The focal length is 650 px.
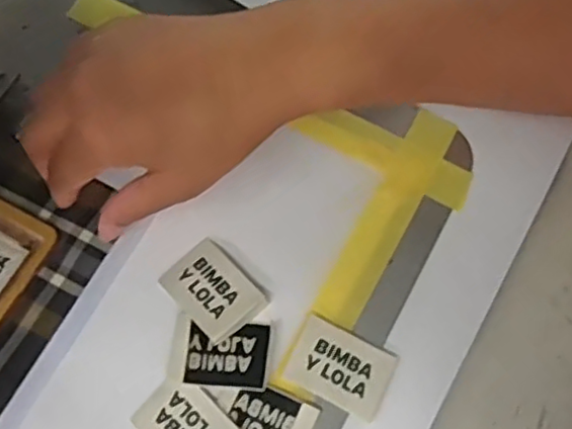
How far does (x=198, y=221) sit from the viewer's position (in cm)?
35.7

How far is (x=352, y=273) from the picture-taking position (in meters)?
0.342

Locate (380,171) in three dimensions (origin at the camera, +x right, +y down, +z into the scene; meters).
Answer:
(0.053, -0.024, 0.361)

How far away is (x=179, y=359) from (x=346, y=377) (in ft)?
0.274

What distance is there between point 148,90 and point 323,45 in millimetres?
78

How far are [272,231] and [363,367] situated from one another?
8.8cm

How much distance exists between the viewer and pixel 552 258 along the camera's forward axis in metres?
0.355

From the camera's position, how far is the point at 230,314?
331 millimetres

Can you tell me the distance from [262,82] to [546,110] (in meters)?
0.148

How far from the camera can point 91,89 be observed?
28.6cm

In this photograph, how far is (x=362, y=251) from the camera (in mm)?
346

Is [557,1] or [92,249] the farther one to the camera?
[92,249]

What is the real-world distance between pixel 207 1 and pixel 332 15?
16.1 centimetres

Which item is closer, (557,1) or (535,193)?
(557,1)

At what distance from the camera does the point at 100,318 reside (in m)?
0.340

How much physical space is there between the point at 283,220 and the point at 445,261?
0.091 m

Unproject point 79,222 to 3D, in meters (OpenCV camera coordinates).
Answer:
(-0.112, 0.004, 0.358)

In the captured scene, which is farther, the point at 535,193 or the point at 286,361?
the point at 535,193

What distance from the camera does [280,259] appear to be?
348 mm

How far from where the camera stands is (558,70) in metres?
0.316

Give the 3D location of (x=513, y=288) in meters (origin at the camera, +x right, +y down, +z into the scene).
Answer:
(0.124, 0.041, 0.350)
